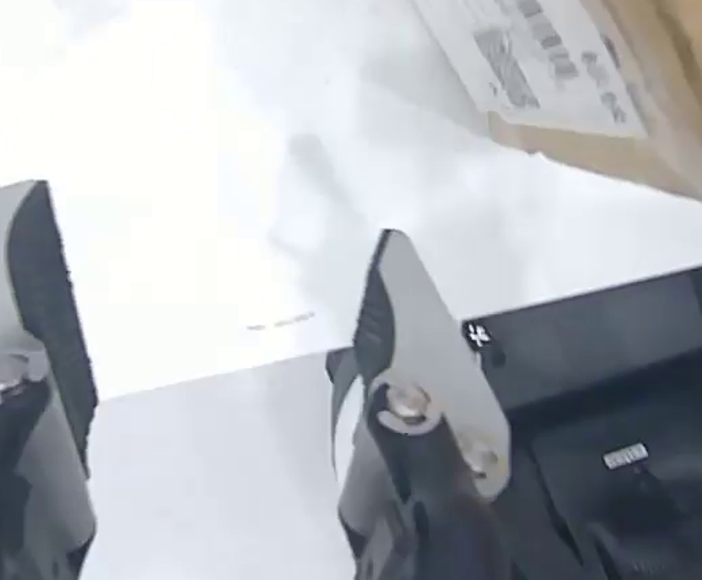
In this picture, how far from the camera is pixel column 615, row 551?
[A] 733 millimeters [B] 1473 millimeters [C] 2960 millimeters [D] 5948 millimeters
A
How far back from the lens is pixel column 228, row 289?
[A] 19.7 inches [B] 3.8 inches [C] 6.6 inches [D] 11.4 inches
D
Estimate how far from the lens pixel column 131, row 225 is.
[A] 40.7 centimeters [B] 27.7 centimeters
B
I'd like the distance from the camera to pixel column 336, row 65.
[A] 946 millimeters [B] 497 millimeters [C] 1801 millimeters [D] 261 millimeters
D
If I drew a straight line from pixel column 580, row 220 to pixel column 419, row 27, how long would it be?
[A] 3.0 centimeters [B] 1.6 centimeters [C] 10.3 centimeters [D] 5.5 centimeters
C
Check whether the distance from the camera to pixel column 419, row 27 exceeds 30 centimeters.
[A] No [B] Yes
A
